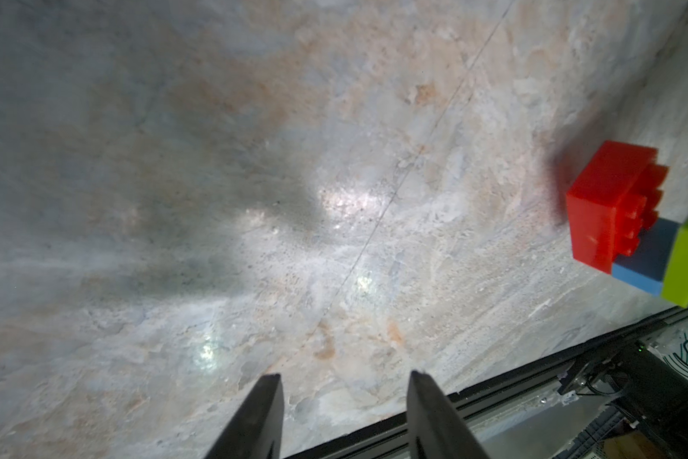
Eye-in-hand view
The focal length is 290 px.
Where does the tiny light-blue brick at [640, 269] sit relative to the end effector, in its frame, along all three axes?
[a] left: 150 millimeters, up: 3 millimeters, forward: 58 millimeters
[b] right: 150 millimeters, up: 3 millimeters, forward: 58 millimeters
b
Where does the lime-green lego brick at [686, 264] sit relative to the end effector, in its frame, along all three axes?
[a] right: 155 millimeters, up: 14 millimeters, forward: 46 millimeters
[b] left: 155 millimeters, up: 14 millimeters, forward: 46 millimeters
a
